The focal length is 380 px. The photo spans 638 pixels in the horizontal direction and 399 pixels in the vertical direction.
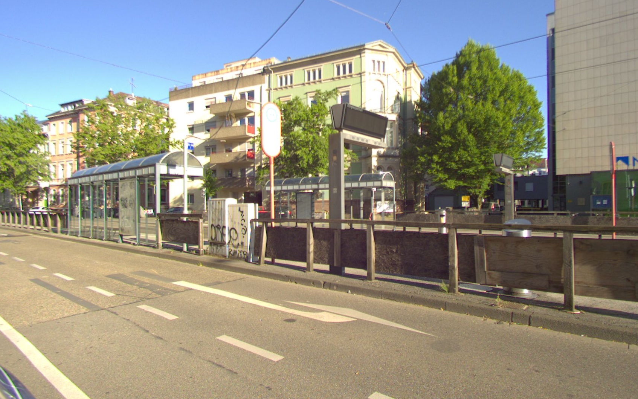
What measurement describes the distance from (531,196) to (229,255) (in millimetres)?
67720

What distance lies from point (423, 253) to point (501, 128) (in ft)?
92.3

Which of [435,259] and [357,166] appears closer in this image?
[435,259]

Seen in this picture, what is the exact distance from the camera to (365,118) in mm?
7693

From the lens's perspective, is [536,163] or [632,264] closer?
[632,264]

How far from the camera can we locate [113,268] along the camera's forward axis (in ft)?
28.7

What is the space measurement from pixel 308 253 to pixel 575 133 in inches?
1383

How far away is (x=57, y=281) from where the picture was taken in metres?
7.30

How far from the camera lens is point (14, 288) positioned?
671 cm

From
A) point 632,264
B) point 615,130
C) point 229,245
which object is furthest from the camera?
point 615,130

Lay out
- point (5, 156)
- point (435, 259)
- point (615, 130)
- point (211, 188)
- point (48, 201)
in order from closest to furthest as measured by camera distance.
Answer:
point (435, 259) < point (615, 130) < point (211, 188) < point (5, 156) < point (48, 201)

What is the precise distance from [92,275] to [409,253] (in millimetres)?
6653

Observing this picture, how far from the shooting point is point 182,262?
369 inches

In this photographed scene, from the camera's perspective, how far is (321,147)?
30.6m

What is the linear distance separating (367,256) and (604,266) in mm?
3267

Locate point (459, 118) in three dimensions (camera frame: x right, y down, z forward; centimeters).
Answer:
(1208, -678, 3254)

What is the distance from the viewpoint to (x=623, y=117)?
31274 millimetres

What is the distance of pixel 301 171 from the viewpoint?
3356 centimetres

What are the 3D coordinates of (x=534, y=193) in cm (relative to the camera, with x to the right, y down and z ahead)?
(3654, -92, 6457)

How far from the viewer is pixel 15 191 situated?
5431cm

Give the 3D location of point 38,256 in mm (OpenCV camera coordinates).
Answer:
(-8289, 1639, 10940)

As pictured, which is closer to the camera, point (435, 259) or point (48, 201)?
point (435, 259)

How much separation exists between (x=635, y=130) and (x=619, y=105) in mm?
2312
